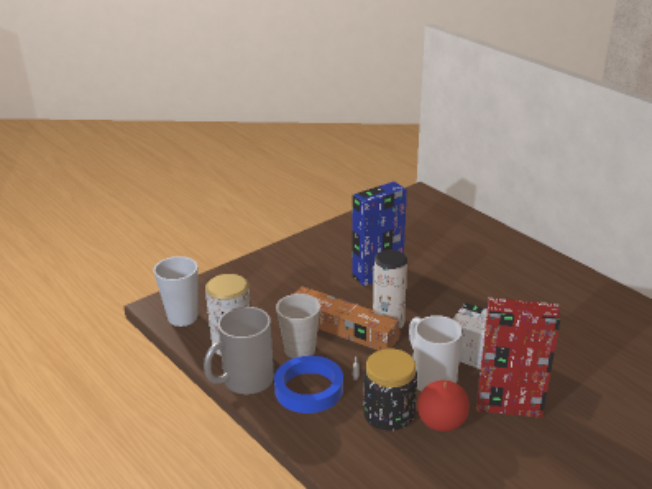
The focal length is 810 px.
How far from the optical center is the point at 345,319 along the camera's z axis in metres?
1.306

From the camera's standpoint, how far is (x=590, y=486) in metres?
1.049

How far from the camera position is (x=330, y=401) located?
46.65 inches

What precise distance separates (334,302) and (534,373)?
369 millimetres

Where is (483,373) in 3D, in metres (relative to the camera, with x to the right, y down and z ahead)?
(0.224, 0.184, 1.136)

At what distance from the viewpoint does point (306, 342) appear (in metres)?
1.263

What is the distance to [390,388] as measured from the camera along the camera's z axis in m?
1.102

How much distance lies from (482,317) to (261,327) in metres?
0.342

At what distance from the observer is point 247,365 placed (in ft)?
3.903

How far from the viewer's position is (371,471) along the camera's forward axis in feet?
3.552

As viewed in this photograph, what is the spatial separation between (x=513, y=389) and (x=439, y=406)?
0.391ft

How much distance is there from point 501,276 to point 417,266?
0.511 feet

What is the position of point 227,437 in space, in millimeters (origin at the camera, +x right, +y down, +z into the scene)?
(-278, 546, 2296)

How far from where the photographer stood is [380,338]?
128.5cm

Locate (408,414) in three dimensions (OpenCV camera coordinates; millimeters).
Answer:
(116, 241, 1135)

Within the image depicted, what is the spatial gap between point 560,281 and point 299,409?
22.49 inches

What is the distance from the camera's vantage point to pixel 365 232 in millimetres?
1395

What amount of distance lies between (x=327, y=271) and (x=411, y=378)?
1.402ft
